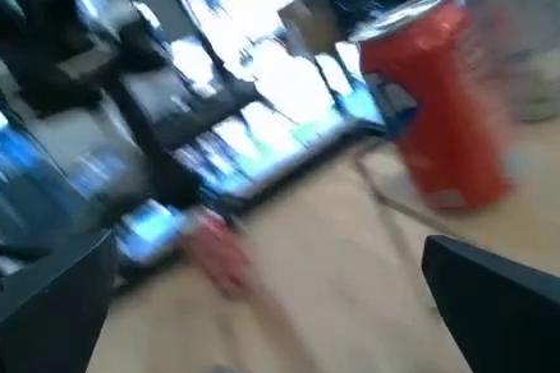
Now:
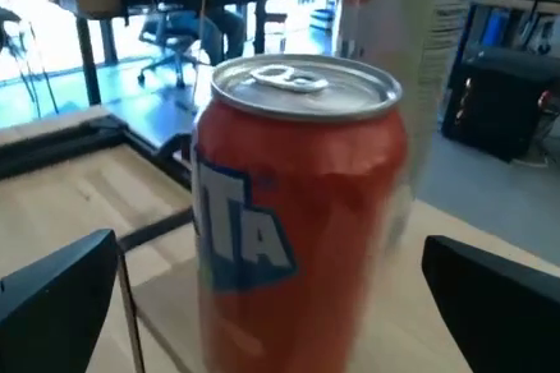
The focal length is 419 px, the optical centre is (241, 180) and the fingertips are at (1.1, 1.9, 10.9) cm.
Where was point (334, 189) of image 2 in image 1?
[423, 58]
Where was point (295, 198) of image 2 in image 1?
[406, 69]
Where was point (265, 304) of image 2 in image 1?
[420, 133]
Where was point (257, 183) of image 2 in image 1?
[384, 70]
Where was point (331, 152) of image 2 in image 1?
[415, 41]
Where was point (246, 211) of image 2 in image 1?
[385, 86]
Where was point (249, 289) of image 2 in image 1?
[407, 127]
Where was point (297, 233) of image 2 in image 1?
[414, 86]
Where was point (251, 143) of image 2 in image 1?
[379, 56]
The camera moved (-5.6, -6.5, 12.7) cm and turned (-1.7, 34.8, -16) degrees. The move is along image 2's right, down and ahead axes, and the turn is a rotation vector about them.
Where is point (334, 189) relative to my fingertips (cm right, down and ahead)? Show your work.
Same point in image 1: (423, 58)
Lens distortion: small
Corrected for the turn = (423, 58) rotated by (1.7, -34.8, 16) degrees = (187, 72)
Parallax in x = 187 - 334 = -147 px
Pixels from centre = 187 - 241 = -54 px
Depth = (focal length * move right - pixels from centre * move ahead) / parallax = (419 * (-5.6) - (-54) * 12.7) / (-147) = (-2346.4 - (-685.8)) / (-147) = -1660.6 / (-147) = 11.3 cm
Right of the camera = (x - centre x) * depth / focal length = (334 - 241) * 11.3 / 419 = 2.5 cm
Down from the camera = (y - centre y) * depth / focal length = (189 - 180) * 11.3 / 419 = 0.2 cm
Offset = (right, down, depth) - fingertips = (2.5, 0.2, 11.3) - (1.1, 1.9, 10.9) = (1.4, -1.7, 0.4) cm
Between the fingers? maybe
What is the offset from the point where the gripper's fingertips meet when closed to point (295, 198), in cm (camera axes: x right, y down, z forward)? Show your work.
Same point in image 1: (406, 69)
Lens distortion: small
Corrected for the turn = (406, 69) rotated by (1.7, -34.8, 16) degrees = (170, 75)
Parallax in x = 170 - 295 = -125 px
Pixels from centre = 170 - 241 = -71 px
Depth = (focal length * move right - pixels from centre * move ahead) / parallax = (419 * (-5.6) - (-71) * 12.7) / (-125) = (-2346.4 - (-901.7)) / (-125) = -1444.7 / (-125) = 11.6 cm
Right of the camera = (x - centre x) * depth / focal length = (295 - 241) * 11.6 / 419 = 1.5 cm
Down from the camera = (y - centre y) * depth / focal length = (198 - 180) * 11.6 / 419 = 0.5 cm
Offset = (right, down, depth) - fingertips = (1.5, 0.5, 11.6) - (1.1, 1.9, 10.9) = (0.4, -1.4, 0.7) cm
Between the fingers? maybe
